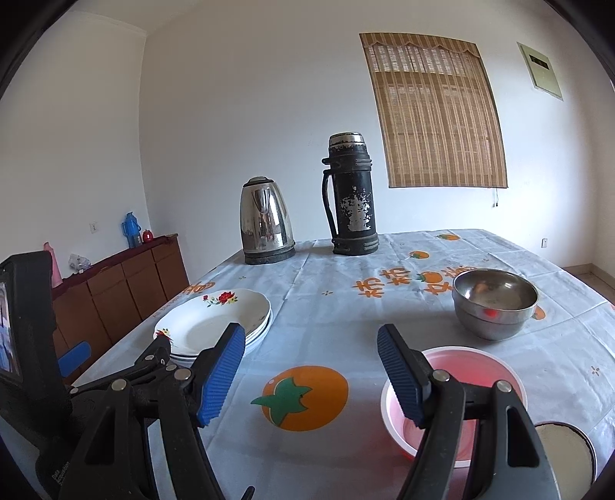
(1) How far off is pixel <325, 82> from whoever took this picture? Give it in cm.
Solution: 153 cm
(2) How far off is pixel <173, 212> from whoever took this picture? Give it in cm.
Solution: 221 cm
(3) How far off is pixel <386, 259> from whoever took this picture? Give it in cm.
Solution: 57 cm
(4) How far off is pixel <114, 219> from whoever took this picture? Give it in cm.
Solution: 180 cm
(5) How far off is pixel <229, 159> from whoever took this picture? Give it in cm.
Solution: 191 cm
